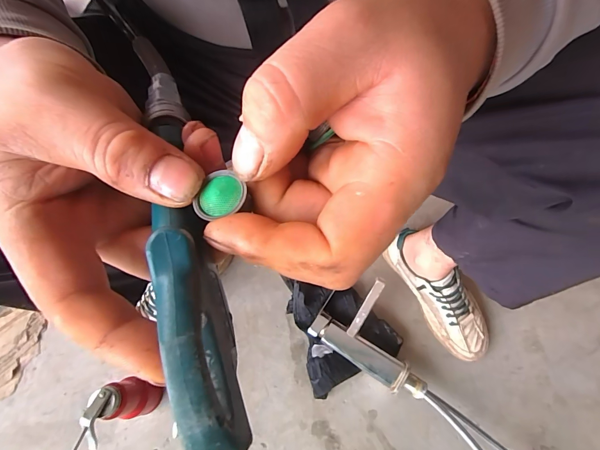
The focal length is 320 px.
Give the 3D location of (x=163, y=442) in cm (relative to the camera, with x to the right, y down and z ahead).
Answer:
(-23.3, 37.1, 54.1)

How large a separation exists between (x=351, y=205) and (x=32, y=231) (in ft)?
0.365

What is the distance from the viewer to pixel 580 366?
1.912ft

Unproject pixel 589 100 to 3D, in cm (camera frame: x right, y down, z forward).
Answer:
(18.4, -7.9, 20.2)

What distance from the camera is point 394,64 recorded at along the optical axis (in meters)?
0.098

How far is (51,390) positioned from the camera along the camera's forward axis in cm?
57.9

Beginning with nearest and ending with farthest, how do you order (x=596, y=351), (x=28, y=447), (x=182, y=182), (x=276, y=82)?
1. (x=276, y=82)
2. (x=182, y=182)
3. (x=28, y=447)
4. (x=596, y=351)

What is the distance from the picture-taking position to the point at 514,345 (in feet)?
1.963

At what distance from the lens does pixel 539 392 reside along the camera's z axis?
565mm

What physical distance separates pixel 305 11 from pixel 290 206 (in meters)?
0.227

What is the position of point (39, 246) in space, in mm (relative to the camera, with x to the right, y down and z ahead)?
(-92, 8, 111)

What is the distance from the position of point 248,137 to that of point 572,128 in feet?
0.746

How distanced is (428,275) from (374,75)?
1.654ft

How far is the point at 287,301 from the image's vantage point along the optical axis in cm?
61.9

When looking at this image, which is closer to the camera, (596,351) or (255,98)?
(255,98)

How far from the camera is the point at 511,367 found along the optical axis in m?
0.584

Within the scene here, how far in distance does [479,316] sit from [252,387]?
42.8 centimetres

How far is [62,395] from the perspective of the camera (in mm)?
570

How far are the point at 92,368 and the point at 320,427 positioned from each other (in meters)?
0.433

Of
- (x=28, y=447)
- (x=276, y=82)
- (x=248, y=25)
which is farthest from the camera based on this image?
(x=28, y=447)

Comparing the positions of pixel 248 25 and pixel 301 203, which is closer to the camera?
pixel 301 203

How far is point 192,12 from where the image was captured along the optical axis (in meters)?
0.280

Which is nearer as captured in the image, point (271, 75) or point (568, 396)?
point (271, 75)
